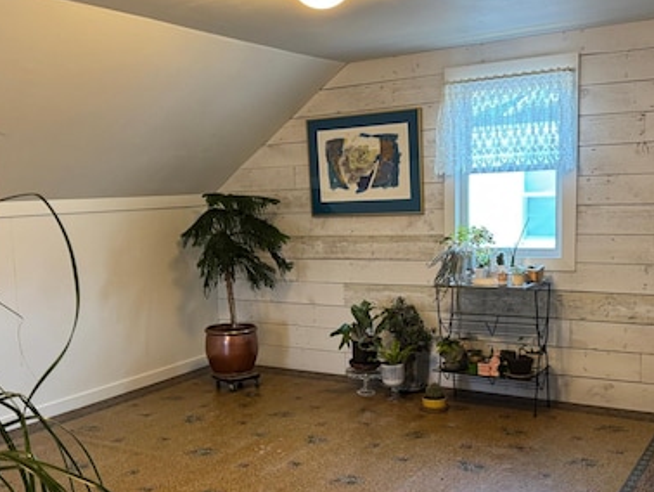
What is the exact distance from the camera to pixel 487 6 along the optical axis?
366 cm

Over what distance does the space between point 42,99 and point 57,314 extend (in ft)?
4.97

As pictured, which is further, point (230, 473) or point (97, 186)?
point (97, 186)

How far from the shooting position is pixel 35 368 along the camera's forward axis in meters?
4.55

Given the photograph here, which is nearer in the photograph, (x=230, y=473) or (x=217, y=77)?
(x=230, y=473)

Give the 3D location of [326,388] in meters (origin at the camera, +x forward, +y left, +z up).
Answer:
(5.13, 0.01, -0.97)

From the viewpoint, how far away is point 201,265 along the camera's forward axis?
511 centimetres

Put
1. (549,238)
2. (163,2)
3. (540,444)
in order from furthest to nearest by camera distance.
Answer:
(549,238) > (540,444) > (163,2)

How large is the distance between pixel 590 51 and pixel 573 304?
1436 millimetres

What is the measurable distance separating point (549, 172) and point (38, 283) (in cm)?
313

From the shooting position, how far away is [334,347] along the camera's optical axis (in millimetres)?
5448

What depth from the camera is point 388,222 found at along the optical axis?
516 cm

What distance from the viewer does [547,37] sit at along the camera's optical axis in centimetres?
445

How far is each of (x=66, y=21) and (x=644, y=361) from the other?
137 inches

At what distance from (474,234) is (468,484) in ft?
5.64

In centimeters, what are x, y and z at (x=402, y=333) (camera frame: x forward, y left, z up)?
(486, -48, -56)

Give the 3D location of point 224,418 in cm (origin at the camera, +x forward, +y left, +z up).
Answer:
(451, 62, -104)

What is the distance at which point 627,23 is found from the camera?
13.8ft

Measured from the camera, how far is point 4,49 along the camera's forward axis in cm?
324

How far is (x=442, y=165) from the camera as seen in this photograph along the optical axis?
484 cm

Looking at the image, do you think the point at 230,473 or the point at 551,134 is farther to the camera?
the point at 551,134

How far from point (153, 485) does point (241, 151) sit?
271 centimetres

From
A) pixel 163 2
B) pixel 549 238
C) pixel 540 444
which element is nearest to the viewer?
pixel 163 2
